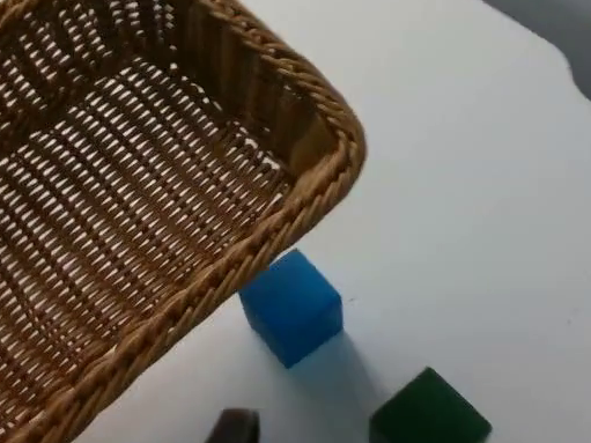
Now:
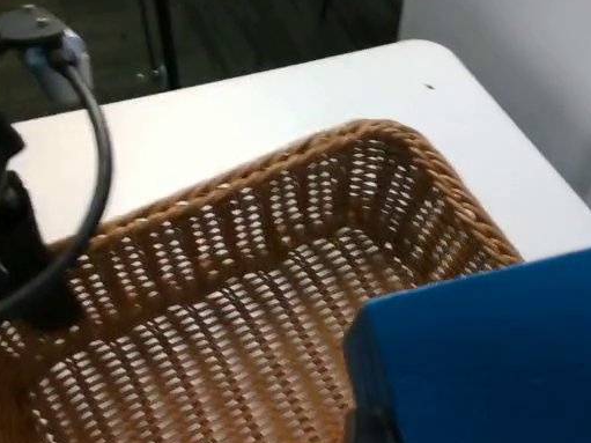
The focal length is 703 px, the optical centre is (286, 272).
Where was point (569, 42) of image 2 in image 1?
out of view
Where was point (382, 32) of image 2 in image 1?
out of view
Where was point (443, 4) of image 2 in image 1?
out of view
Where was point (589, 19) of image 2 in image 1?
out of view
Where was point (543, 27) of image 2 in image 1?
out of view
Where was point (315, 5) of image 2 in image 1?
out of view
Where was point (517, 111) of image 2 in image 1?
out of view
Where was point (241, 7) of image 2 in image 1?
out of view
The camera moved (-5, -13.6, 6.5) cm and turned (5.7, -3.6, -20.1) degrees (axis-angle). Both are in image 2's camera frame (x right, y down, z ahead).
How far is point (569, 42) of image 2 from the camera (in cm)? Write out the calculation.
Same point in image 1: out of view, so can't triangulate
Estimated depth ≈ 69.5 cm
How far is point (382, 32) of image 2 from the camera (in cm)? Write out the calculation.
Same point in image 1: out of view, so can't triangulate
Estimated depth ≈ 198.9 cm
